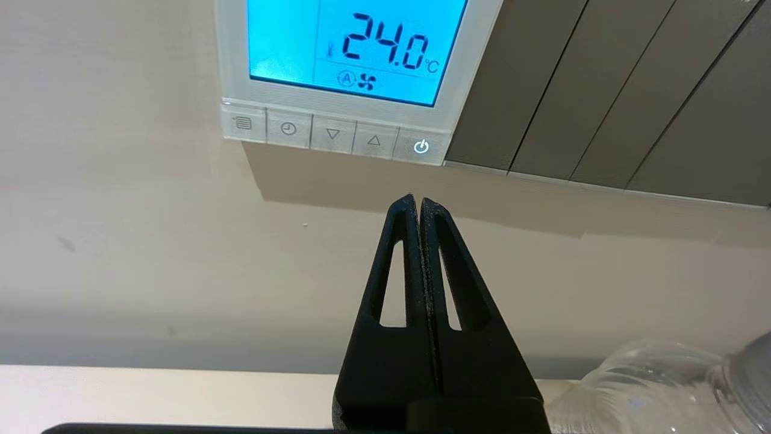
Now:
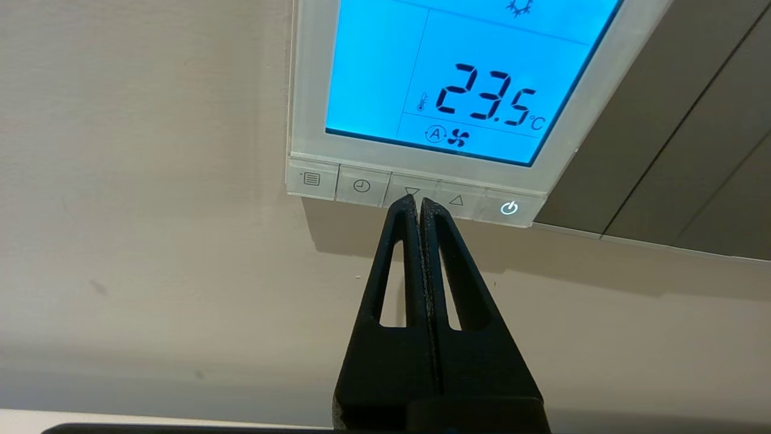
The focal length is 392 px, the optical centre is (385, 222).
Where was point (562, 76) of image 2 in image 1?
[446, 22]
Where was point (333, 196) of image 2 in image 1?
[265, 139]
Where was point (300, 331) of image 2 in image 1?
[259, 281]
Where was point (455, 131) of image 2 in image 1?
[363, 76]
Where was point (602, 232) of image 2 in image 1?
[508, 169]
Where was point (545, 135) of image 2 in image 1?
[441, 77]
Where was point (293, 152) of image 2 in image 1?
[223, 98]
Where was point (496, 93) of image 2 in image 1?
[392, 39]
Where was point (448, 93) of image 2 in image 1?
[351, 40]
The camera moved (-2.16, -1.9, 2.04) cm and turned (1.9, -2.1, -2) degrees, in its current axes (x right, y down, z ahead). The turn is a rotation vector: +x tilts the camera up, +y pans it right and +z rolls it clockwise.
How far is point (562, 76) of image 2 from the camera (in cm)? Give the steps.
In image 1: (446, 22)
Lens distortion: small
Corrected for the turn = (446, 22) rotated by (-1.9, 2.1, 2) degrees = (466, 39)
Disparity in x = 466 - 562 = -96 px
Pixels from centre = 466 - 385 = 81 px
Depth = (focal length * move right - pixels from centre * move ahead) / disparity = (392 * (-2.16) - 81 * 2.04) / (-96) = (-846.72 - 165.24) / (-96) = -1011.96 / (-96) = 10.5 cm
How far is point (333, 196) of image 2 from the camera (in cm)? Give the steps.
In image 1: (265, 139)
Lens distortion: small
Corrected for the turn = (265, 139) rotated by (-1.9, 2.1, 2) degrees = (284, 149)
Disparity in x = 284 - 333 = -49 px
Pixels from centre = 284 - 385 = -101 px
Depth = (focal length * move right - pixels from centre * move ahead) / disparity = (392 * (-2.16) - (-101) * 2.04) / (-49) = (-846.72 - (-206.04)) / (-49) = -640.68 / (-49) = 13.1 cm
